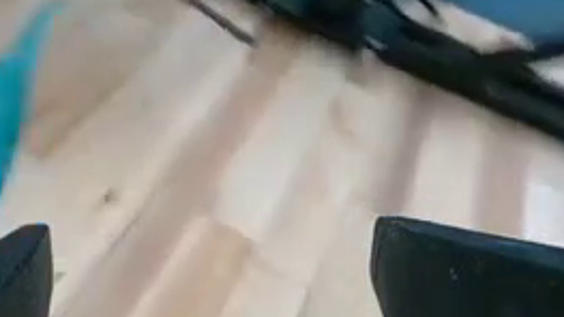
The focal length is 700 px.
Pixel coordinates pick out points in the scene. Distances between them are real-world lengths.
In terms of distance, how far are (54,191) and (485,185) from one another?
41.4cm

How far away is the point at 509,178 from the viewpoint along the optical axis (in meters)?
0.72

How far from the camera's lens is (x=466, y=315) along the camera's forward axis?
0.280 ft

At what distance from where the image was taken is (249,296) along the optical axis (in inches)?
19.00

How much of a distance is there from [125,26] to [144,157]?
0.19m

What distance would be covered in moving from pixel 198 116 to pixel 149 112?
4.6cm

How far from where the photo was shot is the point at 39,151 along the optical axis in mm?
490

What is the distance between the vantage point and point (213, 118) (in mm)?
611

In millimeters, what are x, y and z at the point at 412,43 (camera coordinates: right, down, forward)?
(126, -116, 728)

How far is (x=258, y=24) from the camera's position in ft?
2.47

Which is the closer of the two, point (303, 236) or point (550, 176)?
point (303, 236)

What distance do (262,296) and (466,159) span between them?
316mm

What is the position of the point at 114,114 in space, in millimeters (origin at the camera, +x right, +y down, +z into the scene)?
(-138, -36, 559)

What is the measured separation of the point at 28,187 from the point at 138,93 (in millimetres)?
162

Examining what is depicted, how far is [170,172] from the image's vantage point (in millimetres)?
539

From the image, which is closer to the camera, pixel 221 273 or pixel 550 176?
pixel 221 273

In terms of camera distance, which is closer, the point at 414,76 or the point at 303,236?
the point at 303,236

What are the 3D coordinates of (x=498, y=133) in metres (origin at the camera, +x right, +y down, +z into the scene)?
(0.220, -0.027, 0.780)

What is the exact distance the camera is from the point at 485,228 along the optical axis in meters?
0.64

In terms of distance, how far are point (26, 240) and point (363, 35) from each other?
63.6 centimetres

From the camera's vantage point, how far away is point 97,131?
0.53 m
